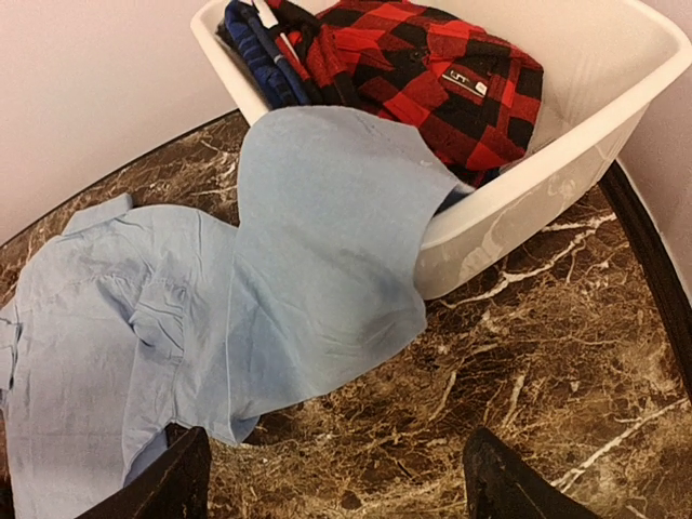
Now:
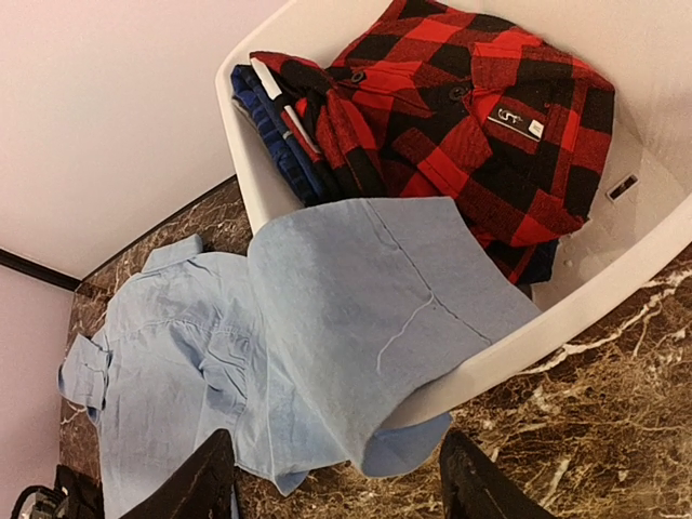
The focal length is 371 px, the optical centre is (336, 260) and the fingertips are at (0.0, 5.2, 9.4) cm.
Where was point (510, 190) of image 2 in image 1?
[465, 125]
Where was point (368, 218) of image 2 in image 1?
[358, 120]
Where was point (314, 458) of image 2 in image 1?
[270, 396]
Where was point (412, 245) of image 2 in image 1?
[397, 142]
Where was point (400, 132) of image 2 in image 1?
[366, 79]
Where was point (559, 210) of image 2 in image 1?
[506, 140]
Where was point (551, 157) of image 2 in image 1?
[494, 108]
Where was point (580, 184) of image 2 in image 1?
[518, 128]
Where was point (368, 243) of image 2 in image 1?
[362, 134]
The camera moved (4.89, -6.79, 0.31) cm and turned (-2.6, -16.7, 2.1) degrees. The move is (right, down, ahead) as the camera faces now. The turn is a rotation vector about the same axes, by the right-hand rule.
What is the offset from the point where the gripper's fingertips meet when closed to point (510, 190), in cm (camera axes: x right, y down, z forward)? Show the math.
Match in image 1: (465, 125)
Lens distortion: too large to triangulate
Estimated depth ~ 19.0 cm
Right of the camera ~ 9.8 cm
Down from the camera ~ -3.9 cm
From the fingertips = (right, down, depth) - fingertips = (9.8, -3.9, 19.0) - (0.0, 5.2, 9.4) = (9.8, -9.1, 9.6) cm
Between the fingers? no
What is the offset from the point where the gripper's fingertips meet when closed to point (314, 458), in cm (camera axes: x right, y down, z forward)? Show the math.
Match in image 1: (270, 396)
Lens distortion: too large to triangulate
Estimated depth ~ 26.5 cm
Right of the camera ~ -1.8 cm
Down from the camera ~ 15.7 cm
From the fingertips = (right, down, depth) - fingertips = (-1.8, 15.7, 26.5) - (0.0, 5.2, 9.4) = (-1.8, 10.5, 17.1) cm
Between the fingers? no
